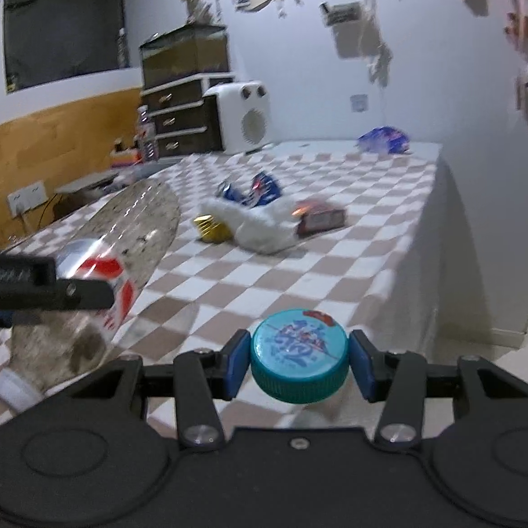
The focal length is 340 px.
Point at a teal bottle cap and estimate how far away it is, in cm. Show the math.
Location: (299, 358)
Edges: (250, 356), (347, 356)
Size in the image = 347 - 250 = 97 px
Actual size ≈ 3.6 cm
Distance = focal length × actual size / size in the image = 340 × 3.6 / 97 = 12.6 cm
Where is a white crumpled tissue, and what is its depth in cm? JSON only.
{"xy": [263, 224], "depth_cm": 37.2}
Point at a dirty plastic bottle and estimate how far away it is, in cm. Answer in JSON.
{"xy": [123, 248], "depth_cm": 19.1}
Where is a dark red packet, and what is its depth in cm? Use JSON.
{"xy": [322, 219], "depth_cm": 41.9}
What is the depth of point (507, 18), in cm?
65.1
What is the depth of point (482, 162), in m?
0.91
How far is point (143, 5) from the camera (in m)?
1.12
